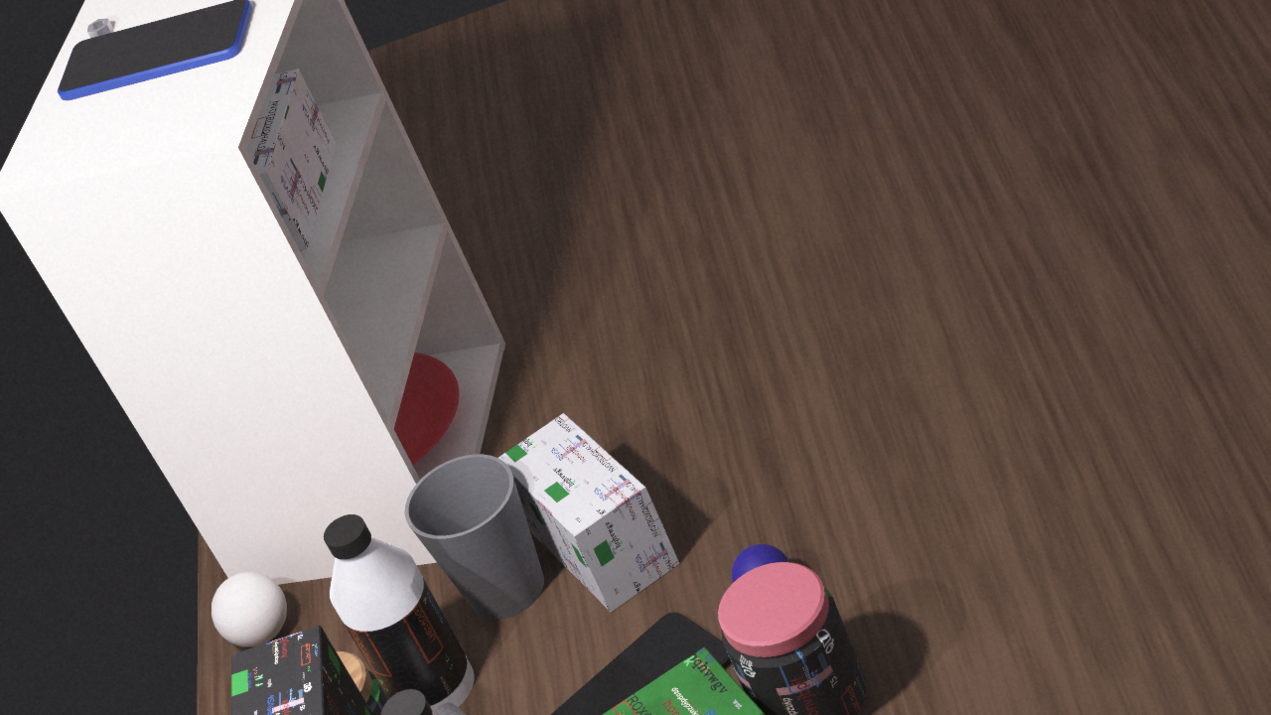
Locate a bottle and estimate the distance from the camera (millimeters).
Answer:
(394,617), 1665 millimeters

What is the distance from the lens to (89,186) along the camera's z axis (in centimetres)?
163.4

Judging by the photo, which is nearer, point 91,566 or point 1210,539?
point 1210,539

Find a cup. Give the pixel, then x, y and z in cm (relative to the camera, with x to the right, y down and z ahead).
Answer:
(487, 550), at (-10.6, 13.8, 172.8)

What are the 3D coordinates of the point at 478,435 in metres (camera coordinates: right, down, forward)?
(-0.126, 0.062, 1.936)

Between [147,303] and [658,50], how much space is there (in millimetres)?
732

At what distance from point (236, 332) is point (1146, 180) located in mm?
729

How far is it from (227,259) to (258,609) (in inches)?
11.58

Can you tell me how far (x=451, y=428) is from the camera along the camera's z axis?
1953 mm

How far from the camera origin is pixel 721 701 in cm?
157.0

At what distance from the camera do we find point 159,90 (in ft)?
5.53

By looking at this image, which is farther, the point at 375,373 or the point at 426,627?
the point at 375,373

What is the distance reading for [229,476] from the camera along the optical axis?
1.81 metres

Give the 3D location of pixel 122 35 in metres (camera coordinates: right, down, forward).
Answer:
(-0.370, -0.232, 1.746)

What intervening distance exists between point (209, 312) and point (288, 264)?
0.261ft

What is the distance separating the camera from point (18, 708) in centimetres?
296.7

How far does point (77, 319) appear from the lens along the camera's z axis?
1.72m

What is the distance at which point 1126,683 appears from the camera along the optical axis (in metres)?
1.56

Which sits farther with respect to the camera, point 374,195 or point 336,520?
point 374,195
